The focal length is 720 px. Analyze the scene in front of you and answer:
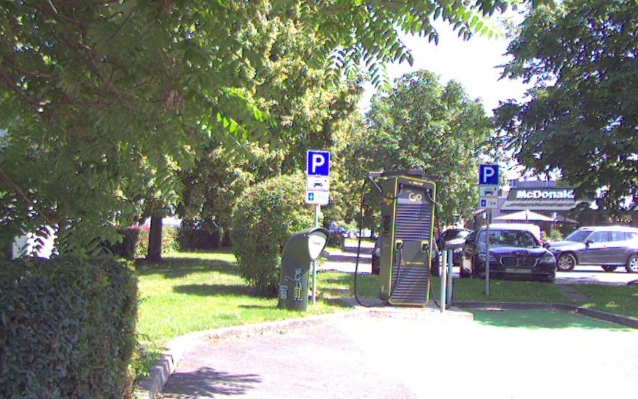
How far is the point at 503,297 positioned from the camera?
14.8 metres

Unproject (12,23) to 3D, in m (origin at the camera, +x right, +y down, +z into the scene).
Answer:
(-1.74, -0.95, 3.95)

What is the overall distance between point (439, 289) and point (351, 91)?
4.78 m

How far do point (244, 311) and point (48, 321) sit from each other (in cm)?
729

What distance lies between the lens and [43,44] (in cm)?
512

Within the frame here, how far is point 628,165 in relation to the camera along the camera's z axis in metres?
16.1

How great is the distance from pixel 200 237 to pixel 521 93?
17.3 m

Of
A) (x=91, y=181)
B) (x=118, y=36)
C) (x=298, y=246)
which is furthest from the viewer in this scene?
(x=298, y=246)

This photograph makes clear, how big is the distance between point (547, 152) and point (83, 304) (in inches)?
530

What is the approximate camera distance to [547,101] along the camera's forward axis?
55.0 feet

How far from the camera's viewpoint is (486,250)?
17926 millimetres

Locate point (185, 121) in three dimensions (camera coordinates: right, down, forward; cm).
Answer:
(-89, -50, 475)

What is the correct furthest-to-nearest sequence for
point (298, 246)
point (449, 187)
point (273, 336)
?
point (449, 187) > point (298, 246) > point (273, 336)

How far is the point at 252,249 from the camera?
509 inches

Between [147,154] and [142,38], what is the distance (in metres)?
2.58

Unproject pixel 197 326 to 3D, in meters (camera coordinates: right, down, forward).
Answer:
(-1.57, 1.57, 9.06)

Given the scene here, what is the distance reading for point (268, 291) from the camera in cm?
1327

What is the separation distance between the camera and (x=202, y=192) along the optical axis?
16447 mm

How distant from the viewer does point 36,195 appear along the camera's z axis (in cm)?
661

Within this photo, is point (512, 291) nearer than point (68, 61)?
No

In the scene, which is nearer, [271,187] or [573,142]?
[271,187]

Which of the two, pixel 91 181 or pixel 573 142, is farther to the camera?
pixel 573 142

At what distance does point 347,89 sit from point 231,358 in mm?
10044
